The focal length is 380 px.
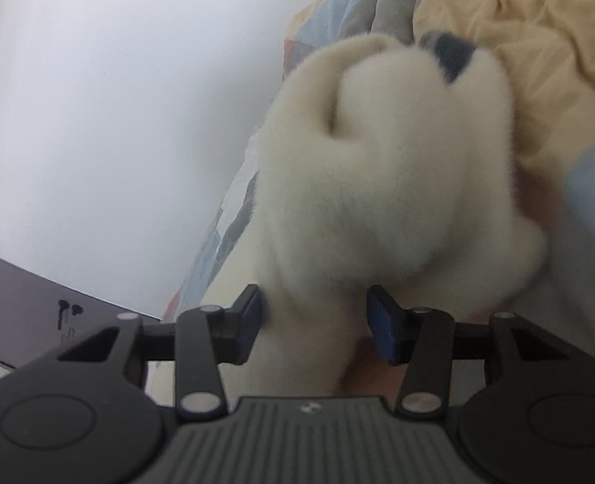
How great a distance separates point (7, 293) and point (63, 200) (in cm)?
66.4

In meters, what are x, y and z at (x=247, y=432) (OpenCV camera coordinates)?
(-0.008, 0.029, 0.053)

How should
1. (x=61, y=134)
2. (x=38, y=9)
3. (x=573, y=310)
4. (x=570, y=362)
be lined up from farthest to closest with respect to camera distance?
(x=61, y=134)
(x=38, y=9)
(x=573, y=310)
(x=570, y=362)

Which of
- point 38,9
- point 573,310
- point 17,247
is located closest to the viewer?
point 573,310

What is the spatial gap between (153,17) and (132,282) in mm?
957

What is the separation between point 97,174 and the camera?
1.089 meters

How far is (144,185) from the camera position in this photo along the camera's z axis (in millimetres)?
1140

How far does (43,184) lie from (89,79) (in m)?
0.414

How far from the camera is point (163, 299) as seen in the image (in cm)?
143.7

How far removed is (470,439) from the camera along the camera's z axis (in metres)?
0.047

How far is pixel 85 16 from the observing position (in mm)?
798

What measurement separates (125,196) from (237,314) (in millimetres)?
1195

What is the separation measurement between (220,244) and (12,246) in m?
1.189

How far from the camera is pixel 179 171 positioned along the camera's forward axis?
1.131 m

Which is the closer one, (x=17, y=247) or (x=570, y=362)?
(x=570, y=362)

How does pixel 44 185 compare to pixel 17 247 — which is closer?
pixel 44 185

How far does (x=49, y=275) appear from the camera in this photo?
4.250 ft

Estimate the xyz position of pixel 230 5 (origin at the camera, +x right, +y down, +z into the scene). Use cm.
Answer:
(-18.6, -62.7, 86.1)

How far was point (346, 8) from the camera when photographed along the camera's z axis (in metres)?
0.379

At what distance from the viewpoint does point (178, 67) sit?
0.944 metres

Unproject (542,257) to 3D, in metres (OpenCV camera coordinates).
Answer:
(0.087, 0.008, 0.114)

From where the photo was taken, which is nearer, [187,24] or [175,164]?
[187,24]

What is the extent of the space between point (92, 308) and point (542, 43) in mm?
1667
